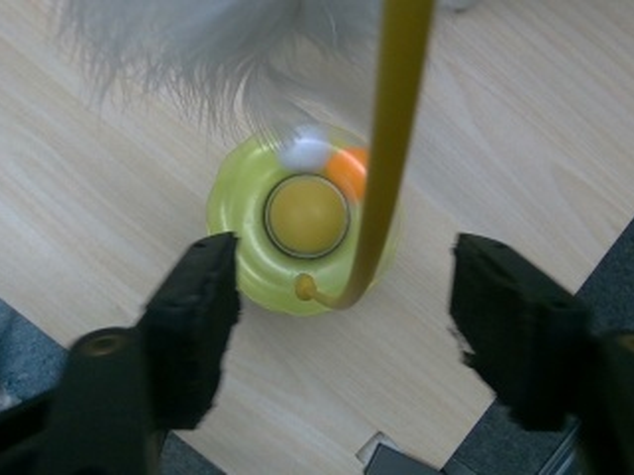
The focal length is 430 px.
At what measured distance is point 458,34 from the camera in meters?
0.247

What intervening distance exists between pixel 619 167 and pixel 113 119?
11.39 inches

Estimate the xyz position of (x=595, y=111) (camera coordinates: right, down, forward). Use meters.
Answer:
(0.164, -0.074, 0.255)

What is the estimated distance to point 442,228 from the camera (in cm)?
24.5

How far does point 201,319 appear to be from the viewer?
69 millimetres

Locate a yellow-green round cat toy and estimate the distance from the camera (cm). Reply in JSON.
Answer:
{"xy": [300, 232], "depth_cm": 17.9}

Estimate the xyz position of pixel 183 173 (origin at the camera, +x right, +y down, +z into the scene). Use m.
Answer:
(-0.072, -0.035, 0.231)

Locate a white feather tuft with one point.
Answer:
(197, 50)

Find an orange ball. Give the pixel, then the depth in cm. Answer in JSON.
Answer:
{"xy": [351, 169], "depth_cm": 18.2}

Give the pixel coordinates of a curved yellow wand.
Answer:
(389, 139)

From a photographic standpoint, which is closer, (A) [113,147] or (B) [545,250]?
(A) [113,147]

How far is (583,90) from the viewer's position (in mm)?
254

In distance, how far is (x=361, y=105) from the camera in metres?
0.241

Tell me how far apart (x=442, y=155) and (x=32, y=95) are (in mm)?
225

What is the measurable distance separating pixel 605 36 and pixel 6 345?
386mm

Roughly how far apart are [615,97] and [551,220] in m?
0.083

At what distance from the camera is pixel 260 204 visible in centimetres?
17.9

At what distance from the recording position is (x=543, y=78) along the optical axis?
25.2 centimetres

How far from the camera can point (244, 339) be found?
0.234 metres

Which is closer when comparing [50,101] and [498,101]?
[50,101]

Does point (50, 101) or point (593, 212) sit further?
point (593, 212)
